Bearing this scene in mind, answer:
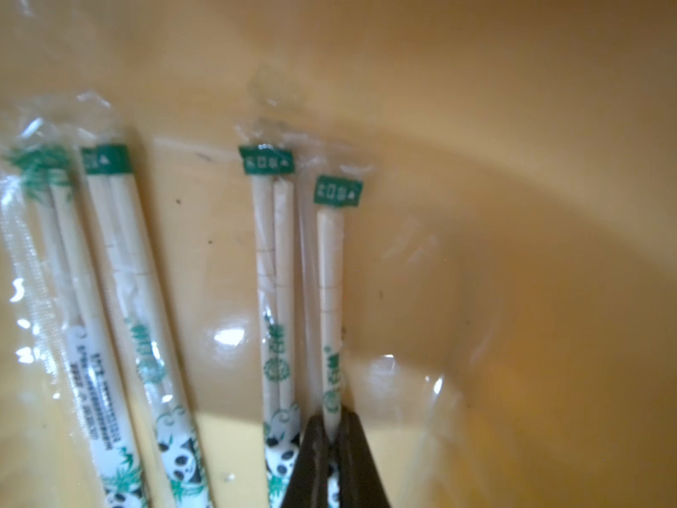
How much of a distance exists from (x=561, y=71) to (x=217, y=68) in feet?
0.248

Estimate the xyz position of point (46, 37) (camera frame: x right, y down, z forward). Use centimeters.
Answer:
(-6.4, -4.5, 6.2)

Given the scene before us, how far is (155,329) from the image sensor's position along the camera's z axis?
8.3 centimetres

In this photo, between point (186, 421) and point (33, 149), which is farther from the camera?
point (186, 421)

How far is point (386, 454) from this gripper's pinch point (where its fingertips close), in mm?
24

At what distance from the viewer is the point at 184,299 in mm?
83

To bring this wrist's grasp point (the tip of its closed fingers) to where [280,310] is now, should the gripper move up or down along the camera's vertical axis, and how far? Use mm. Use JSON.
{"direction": "up", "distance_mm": 36}

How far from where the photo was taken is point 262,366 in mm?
87

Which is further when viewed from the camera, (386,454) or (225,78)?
(386,454)

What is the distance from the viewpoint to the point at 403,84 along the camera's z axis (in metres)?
0.064

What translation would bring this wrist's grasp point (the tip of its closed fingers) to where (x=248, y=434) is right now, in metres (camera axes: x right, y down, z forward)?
(-0.031, 0.007, 0.003)

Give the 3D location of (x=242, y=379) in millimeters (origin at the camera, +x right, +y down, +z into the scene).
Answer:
(-31, 38, 91)

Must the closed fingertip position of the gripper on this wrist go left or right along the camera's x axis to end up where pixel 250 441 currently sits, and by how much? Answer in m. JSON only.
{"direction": "left", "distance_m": 0.030}

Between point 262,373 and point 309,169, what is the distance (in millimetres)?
60

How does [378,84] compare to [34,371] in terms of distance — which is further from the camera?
[34,371]

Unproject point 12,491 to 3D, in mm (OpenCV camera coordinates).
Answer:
(-122, 83, 104)

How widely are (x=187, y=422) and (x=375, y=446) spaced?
0.210 feet

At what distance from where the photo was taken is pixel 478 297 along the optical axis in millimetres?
82

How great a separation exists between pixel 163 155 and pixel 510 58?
8.3 cm

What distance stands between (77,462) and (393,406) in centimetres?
11.7

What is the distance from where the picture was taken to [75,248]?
0.076m

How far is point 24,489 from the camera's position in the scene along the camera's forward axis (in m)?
0.105

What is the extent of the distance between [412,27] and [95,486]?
0.172 m

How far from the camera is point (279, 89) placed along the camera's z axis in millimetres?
65

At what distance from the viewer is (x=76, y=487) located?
4.16 inches
